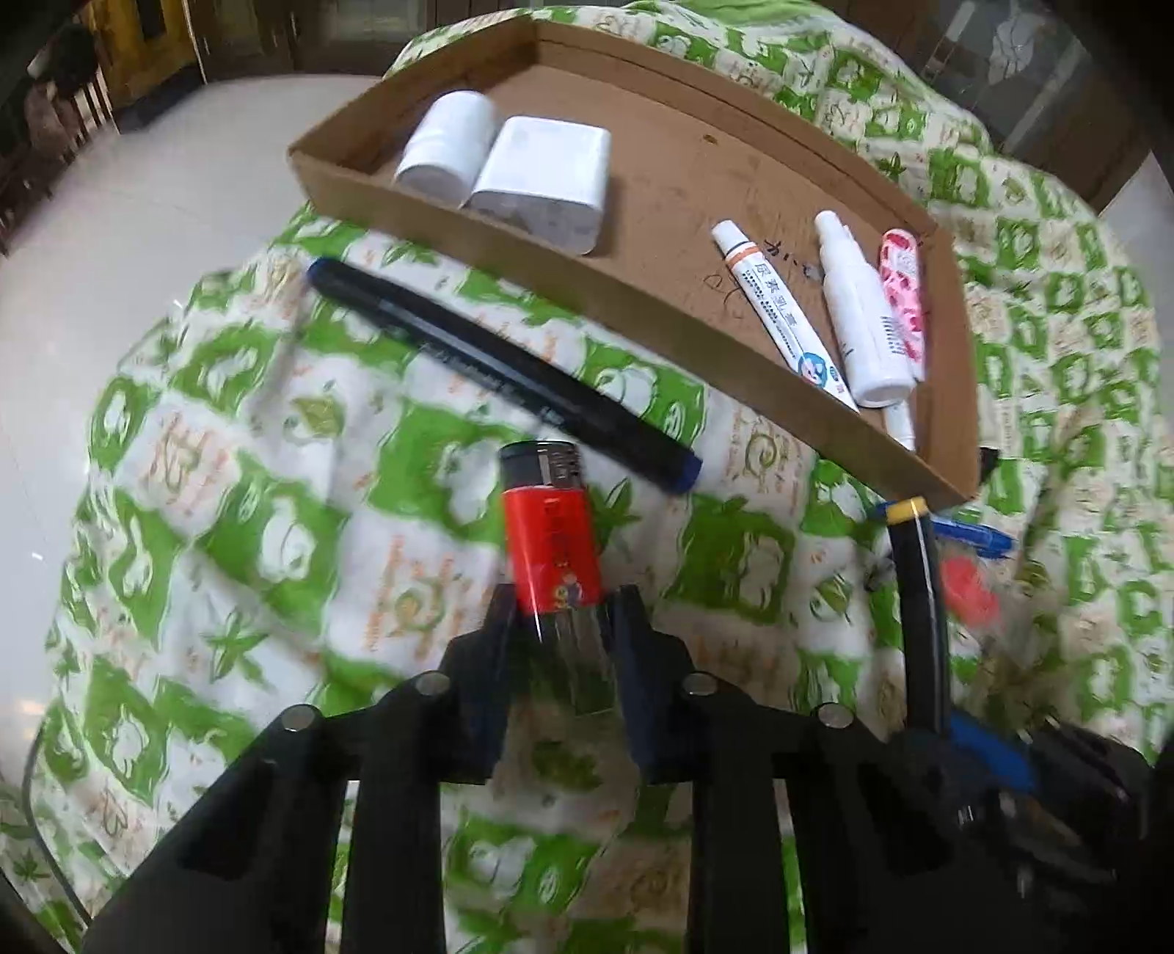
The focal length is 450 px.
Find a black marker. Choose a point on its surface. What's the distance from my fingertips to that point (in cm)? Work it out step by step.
Where the fingertips would meet: pixel (563, 600), depth: about 13.1 cm
Black marker: pixel (470, 349), depth: about 13.2 cm
Ahead = object depth - fingertip depth = 13.2 - 13.1 = 0.1 cm
Right of the fingertips: about -2.8 cm
Down from the fingertips: about -7.5 cm
Total distance = sqrt(ahead^2 + right^2 + down^2) = sqrt(0.1^2 + (-2.8)^2 + (-7.5)^2) = 8.0 cm
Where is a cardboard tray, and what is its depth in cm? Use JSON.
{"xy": [703, 150], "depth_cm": 19.5}
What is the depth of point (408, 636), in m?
0.11
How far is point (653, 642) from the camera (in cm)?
9.1
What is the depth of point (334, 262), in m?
0.13
